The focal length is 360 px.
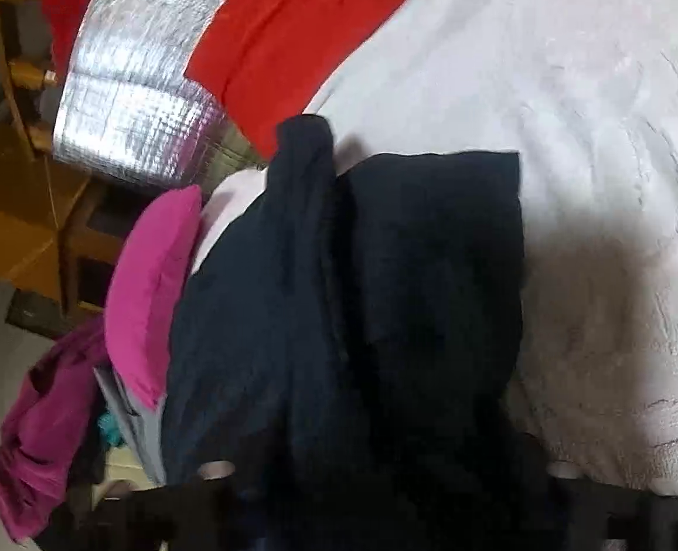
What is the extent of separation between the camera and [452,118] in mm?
206

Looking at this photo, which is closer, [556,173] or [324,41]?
[556,173]

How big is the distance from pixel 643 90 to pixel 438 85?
0.155 m

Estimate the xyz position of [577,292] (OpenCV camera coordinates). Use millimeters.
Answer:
(89, 5, 114)

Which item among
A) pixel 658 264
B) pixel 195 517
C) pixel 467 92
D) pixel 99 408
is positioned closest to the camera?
pixel 195 517

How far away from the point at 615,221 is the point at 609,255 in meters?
0.014

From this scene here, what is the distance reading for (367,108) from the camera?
0.324 m

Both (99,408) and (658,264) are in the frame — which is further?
(99,408)

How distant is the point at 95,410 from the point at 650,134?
1088mm

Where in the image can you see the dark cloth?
(356,303)

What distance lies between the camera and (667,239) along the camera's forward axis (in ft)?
0.278

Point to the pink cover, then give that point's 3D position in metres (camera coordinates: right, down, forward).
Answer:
[673, 185], at (0.117, -0.037, 0.084)

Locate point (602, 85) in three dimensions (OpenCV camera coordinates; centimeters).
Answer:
(11.7, -9.3, 11.6)

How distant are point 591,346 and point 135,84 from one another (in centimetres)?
100.1

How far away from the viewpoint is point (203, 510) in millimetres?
66

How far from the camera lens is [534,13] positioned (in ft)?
0.542

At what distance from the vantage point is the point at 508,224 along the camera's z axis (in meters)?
0.139

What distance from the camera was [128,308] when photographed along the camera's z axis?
560 mm

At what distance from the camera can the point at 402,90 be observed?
27.4cm
